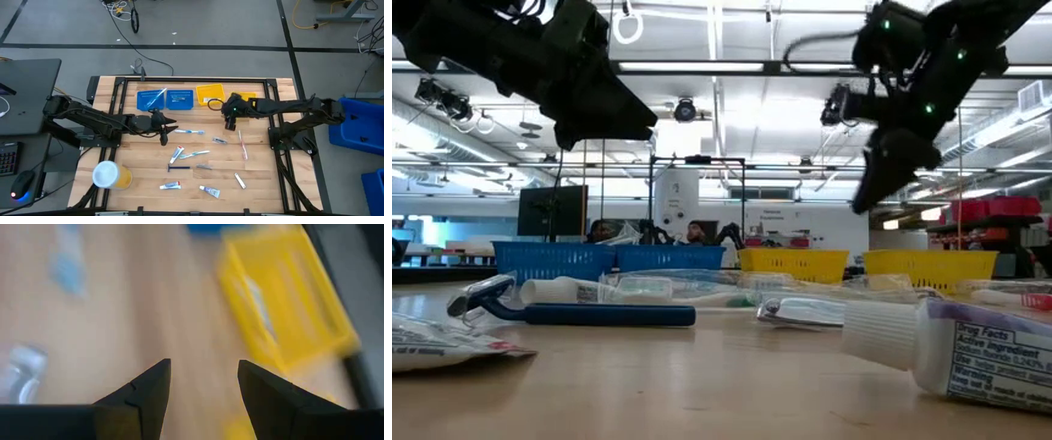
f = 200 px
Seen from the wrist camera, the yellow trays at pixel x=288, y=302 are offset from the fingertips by 12.2 cm to the right.
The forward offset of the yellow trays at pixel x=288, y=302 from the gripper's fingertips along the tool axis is 16.7 cm.
